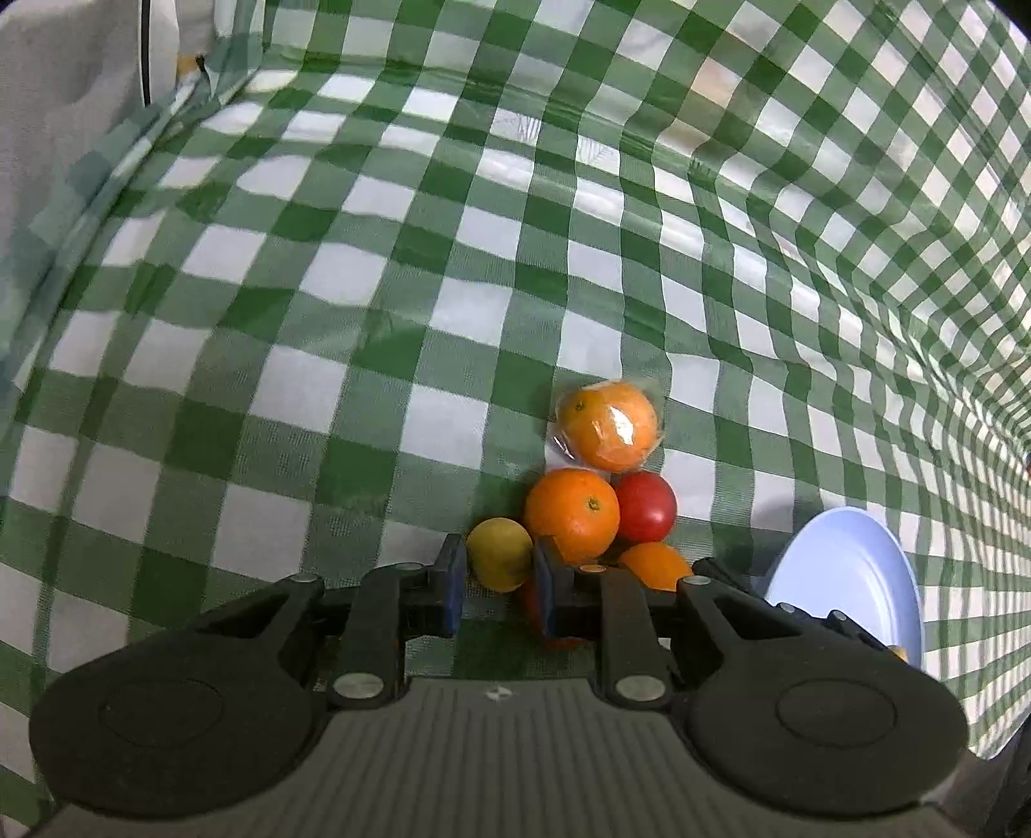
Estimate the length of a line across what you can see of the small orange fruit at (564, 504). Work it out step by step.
True size: about 3.7 cm
Endpoints: (536, 483), (612, 541)
Apparent size = sqrt((612 - 536)^2 + (541 - 483)^2) = 96 px
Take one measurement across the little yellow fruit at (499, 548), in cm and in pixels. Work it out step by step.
True size: about 2.6 cm
Endpoints: (499, 517), (499, 592)
Apparent size = 592 - 517 = 75 px
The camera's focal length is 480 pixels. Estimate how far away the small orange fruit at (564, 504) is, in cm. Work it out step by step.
Distance from the camera = focal length * true size / apparent size = 480 * 3.7 / 96 = 18.5 cm
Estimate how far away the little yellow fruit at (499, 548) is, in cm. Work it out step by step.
Distance from the camera = focal length * true size / apparent size = 480 * 2.6 / 75 = 16.6 cm
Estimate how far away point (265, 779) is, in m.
0.038
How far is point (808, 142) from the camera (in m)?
0.276
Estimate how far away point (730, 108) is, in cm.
27.1
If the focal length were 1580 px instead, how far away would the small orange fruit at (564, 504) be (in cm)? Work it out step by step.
Distance from the camera = focal length * true size / apparent size = 1580 * 3.7 / 96 = 60.9 cm
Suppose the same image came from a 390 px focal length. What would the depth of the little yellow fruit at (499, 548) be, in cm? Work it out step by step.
Distance from the camera = focal length * true size / apparent size = 390 * 2.6 / 75 = 13.5 cm
